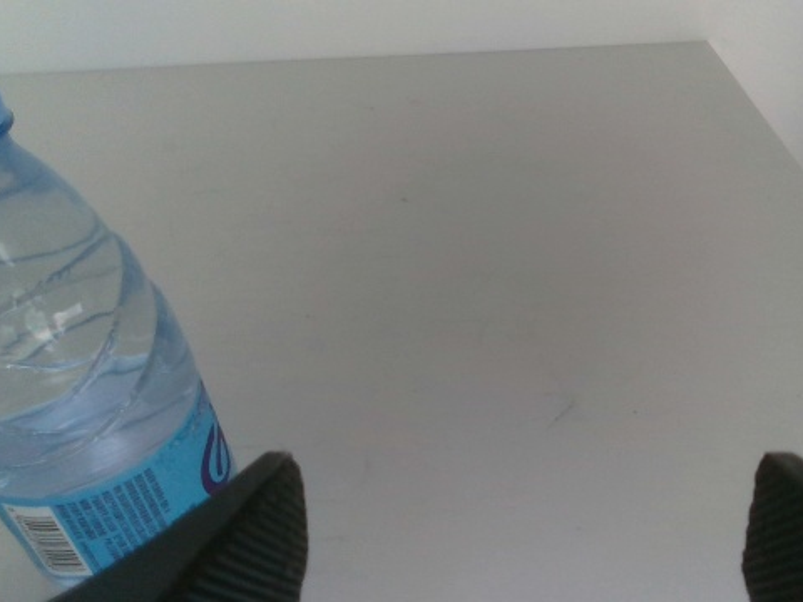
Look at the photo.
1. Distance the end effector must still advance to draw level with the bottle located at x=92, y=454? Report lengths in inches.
2.5 inches or so.
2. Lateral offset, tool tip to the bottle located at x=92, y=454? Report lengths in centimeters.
That's 10.4 centimeters to the left.
